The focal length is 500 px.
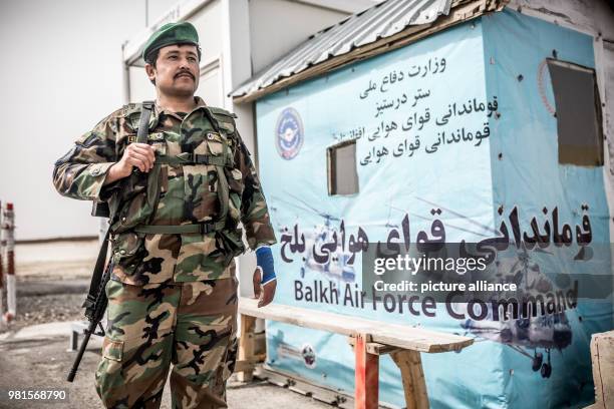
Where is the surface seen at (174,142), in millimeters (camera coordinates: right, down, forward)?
(-579, -269, 2197)

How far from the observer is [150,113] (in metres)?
2.23

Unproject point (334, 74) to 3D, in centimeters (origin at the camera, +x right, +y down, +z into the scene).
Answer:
(23, -106, 412)

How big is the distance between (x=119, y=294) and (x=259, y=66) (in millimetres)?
3707

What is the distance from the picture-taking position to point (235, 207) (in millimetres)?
2264

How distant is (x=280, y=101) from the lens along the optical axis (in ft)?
15.3

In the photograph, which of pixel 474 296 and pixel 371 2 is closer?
pixel 474 296

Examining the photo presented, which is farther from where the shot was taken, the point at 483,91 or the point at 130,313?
the point at 483,91

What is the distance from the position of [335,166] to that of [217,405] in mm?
2409

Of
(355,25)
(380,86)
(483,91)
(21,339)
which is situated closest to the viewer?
(483,91)

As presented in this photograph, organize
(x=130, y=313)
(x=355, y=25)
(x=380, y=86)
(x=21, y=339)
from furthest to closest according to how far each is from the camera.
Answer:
(x=21, y=339) → (x=355, y=25) → (x=380, y=86) → (x=130, y=313)

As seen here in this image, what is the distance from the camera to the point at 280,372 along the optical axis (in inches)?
181

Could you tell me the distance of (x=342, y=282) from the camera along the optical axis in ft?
13.2

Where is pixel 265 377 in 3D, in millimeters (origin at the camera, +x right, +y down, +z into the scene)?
(-386, 1604, 4680)

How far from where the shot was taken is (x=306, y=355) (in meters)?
4.38

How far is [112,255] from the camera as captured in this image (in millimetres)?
2189

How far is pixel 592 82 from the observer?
12.5 ft

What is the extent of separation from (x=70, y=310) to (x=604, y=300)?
880 centimetres

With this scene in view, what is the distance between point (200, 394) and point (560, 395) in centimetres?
244

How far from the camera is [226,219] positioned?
2264 mm

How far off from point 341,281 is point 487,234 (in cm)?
136

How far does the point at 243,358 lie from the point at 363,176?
2.02 meters
